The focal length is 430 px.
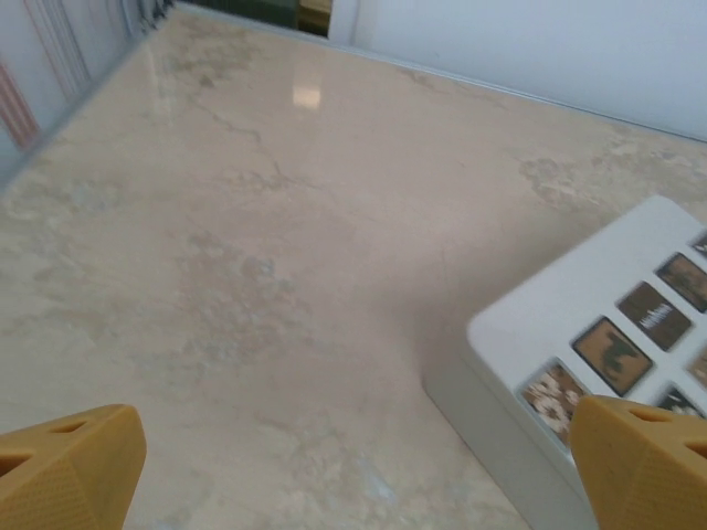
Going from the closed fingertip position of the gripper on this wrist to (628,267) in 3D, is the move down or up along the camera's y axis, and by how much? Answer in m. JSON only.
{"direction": "up", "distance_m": 0.030}

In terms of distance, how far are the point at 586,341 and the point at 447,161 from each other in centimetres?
26.0

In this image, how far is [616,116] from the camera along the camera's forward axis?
0.653 meters

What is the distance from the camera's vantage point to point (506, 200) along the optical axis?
0.440m

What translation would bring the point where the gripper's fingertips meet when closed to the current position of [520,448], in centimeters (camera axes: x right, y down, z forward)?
(9.5, 7.0, 14.5)

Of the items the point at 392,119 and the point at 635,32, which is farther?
the point at 635,32

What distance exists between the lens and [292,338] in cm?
31.5

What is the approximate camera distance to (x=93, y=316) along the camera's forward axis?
11.76 inches

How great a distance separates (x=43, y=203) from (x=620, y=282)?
43.6 centimetres

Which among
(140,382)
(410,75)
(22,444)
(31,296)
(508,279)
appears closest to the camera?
(22,444)

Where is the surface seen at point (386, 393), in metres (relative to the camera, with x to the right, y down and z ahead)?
(0.026, 0.092, 0.302)

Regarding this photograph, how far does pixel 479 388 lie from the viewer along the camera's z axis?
248 millimetres

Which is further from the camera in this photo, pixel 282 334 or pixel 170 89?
pixel 170 89

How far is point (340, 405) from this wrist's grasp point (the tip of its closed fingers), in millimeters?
208

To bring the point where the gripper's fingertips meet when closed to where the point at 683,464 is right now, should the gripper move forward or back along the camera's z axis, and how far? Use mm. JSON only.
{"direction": "back", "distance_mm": 30}

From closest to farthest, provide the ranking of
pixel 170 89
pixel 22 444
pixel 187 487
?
pixel 22 444 < pixel 187 487 < pixel 170 89

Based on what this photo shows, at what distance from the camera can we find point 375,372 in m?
0.310

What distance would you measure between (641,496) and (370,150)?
40.7 cm

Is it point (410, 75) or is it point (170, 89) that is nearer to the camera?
point (170, 89)

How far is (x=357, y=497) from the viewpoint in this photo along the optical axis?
0.859 ft

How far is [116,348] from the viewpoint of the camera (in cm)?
28.9

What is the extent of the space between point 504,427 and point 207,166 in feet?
1.066

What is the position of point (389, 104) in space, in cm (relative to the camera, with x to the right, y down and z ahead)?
(4.7, -18.4, 50.0)

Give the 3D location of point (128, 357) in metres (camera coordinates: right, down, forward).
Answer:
(-0.148, 0.064, 0.287)

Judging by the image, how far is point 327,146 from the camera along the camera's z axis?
1.445 ft

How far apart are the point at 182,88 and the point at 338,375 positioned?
1.147ft

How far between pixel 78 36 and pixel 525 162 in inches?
20.45
